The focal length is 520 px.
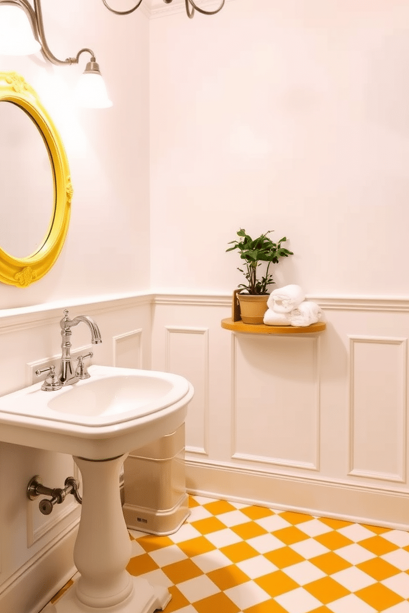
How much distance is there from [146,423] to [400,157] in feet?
5.29

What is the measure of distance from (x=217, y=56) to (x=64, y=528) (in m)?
2.17

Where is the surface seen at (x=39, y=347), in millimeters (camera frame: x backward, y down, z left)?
(-1709, 140, 554)

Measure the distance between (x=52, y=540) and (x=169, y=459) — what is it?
1.90ft

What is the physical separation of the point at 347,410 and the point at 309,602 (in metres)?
0.85

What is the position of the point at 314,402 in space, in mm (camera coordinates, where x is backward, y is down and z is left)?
(-2367, 440, -496)

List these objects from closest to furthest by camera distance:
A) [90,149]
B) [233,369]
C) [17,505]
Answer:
[17,505] → [90,149] → [233,369]

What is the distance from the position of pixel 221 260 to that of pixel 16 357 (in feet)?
3.99

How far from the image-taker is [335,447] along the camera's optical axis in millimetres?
2343

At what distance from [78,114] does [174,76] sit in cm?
77

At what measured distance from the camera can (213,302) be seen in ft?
8.31

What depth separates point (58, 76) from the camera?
1.87m

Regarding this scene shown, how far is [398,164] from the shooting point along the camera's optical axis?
2.24 metres

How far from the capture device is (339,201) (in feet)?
7.67

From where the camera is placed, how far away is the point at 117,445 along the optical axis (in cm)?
129

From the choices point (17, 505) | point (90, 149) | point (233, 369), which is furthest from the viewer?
point (233, 369)

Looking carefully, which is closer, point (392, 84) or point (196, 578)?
point (196, 578)

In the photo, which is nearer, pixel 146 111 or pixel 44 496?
pixel 44 496

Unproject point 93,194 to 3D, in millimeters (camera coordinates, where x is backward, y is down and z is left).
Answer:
(-2138, -456, 457)

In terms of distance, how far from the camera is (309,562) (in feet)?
6.49

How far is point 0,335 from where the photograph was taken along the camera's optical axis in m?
1.52

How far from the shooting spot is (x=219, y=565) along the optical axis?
193 cm
